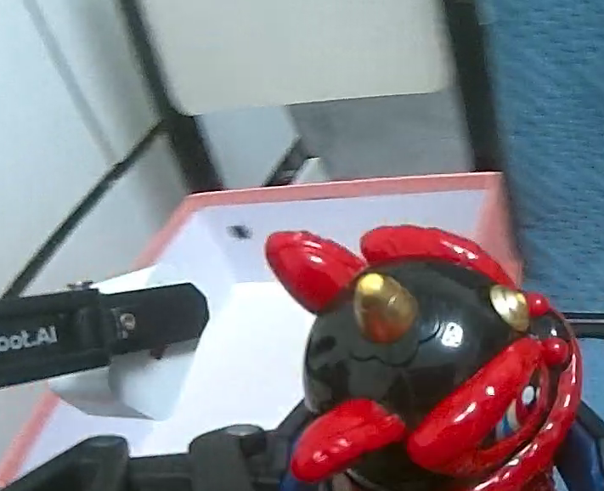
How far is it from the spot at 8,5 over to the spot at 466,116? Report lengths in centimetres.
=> 49.0 centimeters
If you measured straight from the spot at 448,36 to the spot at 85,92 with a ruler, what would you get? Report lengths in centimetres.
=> 44.0 centimeters
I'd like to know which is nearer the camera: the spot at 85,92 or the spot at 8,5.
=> the spot at 8,5
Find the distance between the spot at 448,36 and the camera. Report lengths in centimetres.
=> 45.8 centimeters
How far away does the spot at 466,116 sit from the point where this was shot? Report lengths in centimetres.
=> 48.3 centimeters
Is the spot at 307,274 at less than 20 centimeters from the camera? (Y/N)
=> Y
